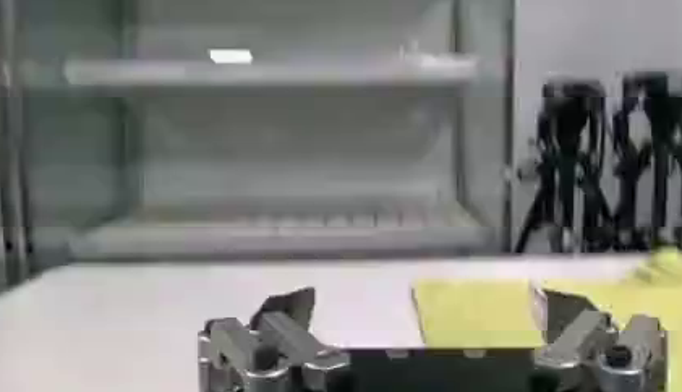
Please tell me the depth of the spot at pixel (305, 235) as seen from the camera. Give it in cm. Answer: About 119.9cm.
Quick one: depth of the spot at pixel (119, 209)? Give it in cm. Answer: I'd say 147.1cm.
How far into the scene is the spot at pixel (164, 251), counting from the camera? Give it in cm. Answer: Roughly 120.4cm from the viewpoint.
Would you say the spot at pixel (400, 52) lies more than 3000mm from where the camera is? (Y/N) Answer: N.
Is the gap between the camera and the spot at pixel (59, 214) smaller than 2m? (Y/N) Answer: Y.
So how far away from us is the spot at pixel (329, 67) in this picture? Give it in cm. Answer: It's about 117.0cm away.
